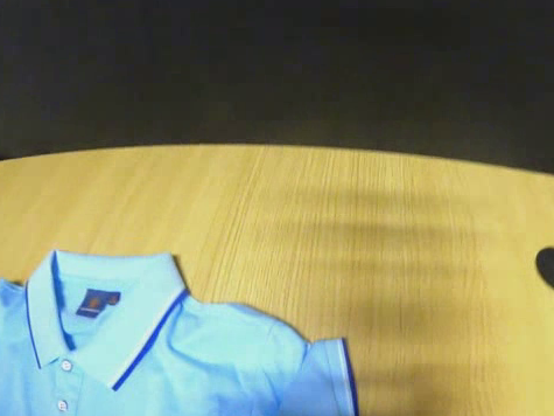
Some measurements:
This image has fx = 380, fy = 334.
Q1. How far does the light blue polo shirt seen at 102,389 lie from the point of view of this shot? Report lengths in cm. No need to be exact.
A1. 23cm

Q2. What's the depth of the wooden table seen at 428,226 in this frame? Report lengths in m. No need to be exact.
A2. 0.33m

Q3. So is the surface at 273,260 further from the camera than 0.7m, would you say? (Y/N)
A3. N

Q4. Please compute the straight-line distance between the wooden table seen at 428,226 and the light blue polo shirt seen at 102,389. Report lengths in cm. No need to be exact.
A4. 32cm

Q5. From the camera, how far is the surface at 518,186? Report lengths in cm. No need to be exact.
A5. 36cm

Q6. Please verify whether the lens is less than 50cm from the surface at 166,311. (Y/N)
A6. Y

